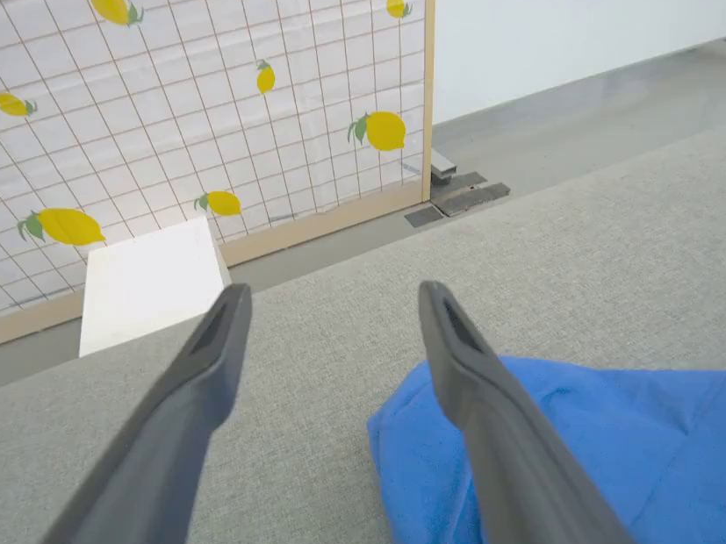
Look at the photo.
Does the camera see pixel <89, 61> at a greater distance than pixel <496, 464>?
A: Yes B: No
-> A
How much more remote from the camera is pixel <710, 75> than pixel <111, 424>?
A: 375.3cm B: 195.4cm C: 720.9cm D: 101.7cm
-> D
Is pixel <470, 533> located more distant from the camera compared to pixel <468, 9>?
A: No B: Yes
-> A
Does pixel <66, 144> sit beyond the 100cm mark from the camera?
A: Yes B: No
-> B
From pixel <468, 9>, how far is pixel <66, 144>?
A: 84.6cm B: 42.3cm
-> A
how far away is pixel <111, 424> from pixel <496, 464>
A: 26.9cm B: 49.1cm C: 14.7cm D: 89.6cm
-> A
